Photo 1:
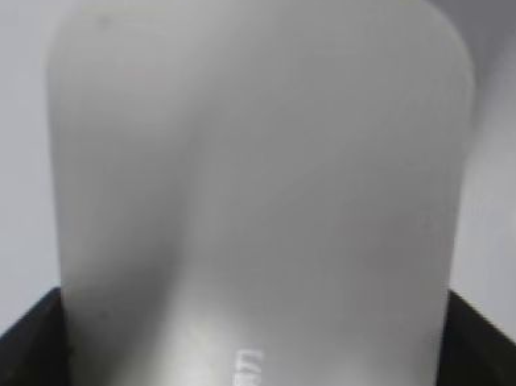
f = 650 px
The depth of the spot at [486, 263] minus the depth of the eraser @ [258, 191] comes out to 80 mm.
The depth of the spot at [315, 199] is 90 mm.
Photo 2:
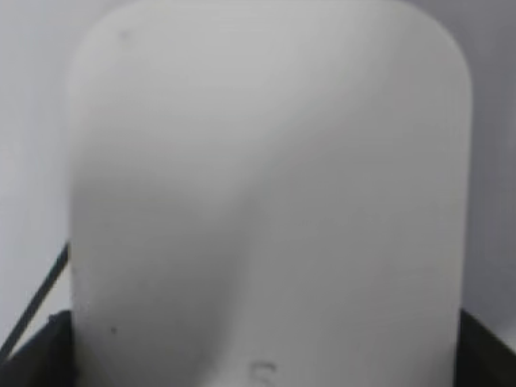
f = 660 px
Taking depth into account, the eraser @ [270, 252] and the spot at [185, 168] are 18 mm apart.
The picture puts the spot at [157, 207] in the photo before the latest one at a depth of 91 mm.
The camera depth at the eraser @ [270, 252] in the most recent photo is 98 mm.
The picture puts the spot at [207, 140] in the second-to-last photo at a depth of 88 mm.
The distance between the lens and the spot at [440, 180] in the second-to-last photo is 90 mm.
